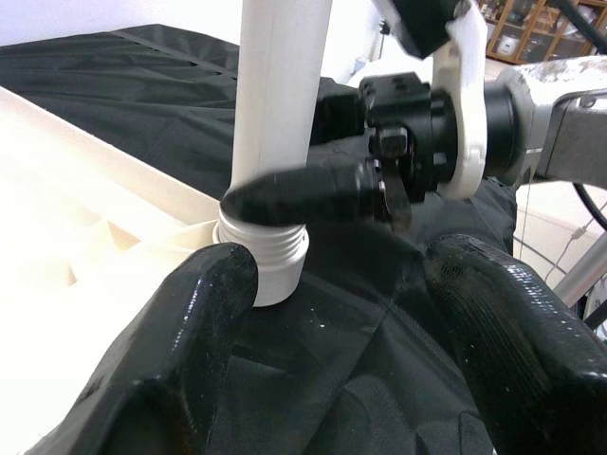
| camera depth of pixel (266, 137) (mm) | 168 |
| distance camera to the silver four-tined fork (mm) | silver four-tined fork not found |
